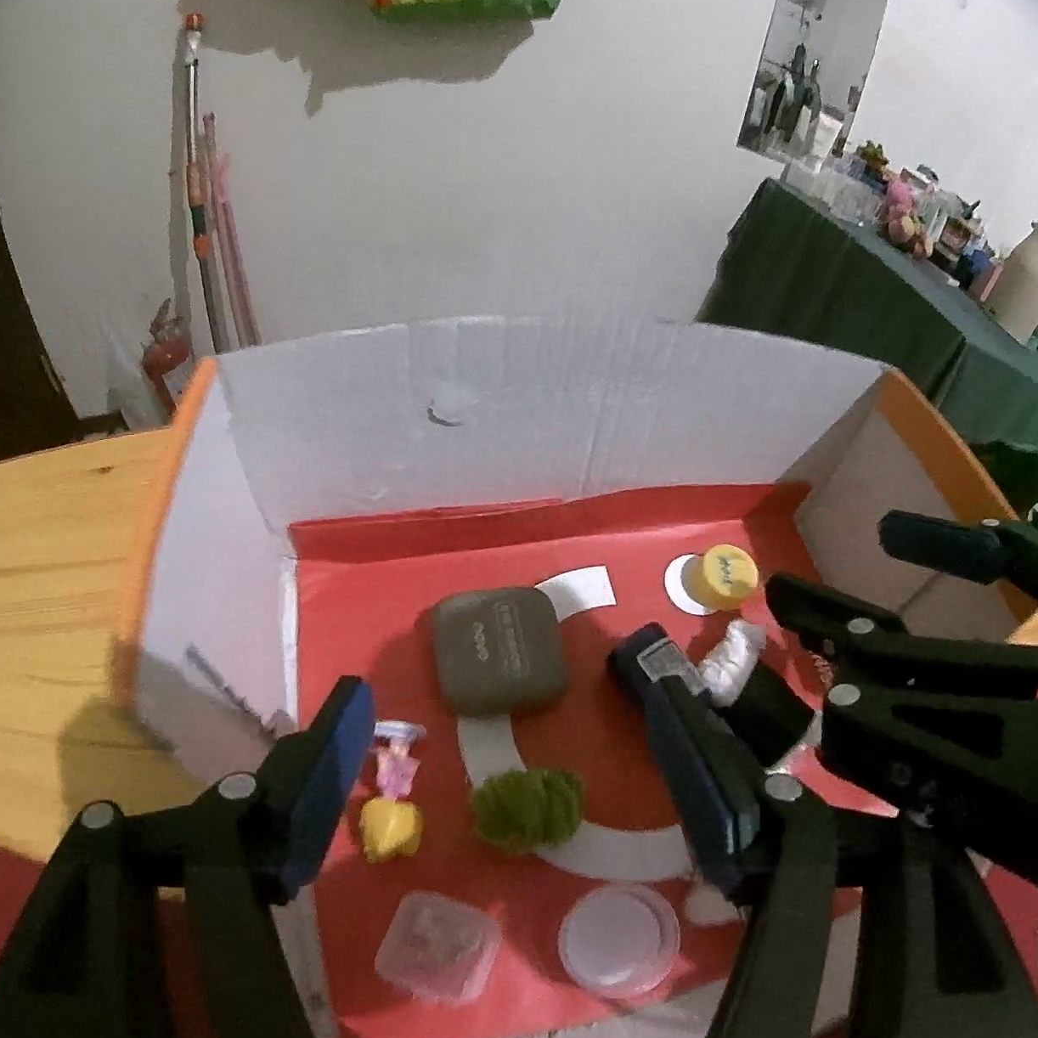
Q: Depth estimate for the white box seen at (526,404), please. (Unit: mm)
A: about 180 mm
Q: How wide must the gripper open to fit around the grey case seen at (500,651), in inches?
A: about 1.8 in
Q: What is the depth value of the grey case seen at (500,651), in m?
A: about 0.183 m
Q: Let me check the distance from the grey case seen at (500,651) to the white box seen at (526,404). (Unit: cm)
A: about 8.7 cm
